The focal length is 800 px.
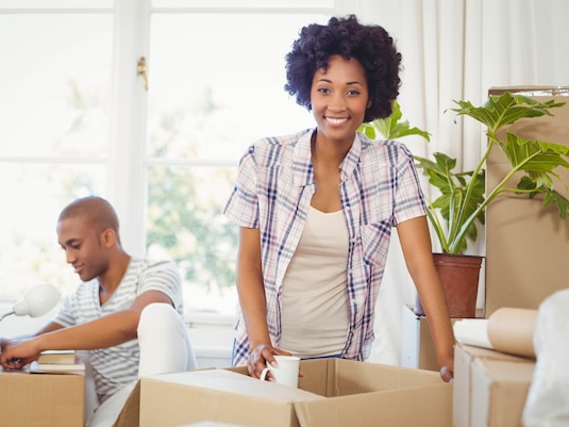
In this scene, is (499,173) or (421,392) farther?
(499,173)

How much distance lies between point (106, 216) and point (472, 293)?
1.02 m

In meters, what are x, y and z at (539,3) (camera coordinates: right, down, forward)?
(0.84, -0.69, 2.66)

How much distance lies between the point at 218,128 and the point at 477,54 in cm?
94

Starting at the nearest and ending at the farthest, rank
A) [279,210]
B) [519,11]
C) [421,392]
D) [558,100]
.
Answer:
[421,392] → [279,210] → [558,100] → [519,11]

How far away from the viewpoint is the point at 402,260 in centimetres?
262

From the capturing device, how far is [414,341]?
2.20 meters

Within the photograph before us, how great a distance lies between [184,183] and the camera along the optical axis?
9.59 ft

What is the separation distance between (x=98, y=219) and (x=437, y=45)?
125 cm

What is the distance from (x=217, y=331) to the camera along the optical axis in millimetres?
2878

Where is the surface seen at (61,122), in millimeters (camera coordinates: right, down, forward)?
(-832, -337, 2985)

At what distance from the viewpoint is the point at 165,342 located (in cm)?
171

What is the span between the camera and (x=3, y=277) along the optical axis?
2975 millimetres

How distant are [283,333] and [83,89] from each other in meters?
1.65

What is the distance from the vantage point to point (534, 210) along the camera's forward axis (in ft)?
6.88

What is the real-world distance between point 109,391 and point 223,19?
5.02 feet

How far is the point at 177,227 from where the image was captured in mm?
2921

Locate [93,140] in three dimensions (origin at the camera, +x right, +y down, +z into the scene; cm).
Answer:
(-71, -27, 296)

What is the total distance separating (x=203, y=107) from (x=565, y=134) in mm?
1353

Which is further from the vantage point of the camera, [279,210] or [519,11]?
[519,11]

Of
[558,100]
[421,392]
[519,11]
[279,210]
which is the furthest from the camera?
[519,11]

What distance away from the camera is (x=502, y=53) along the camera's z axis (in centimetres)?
261
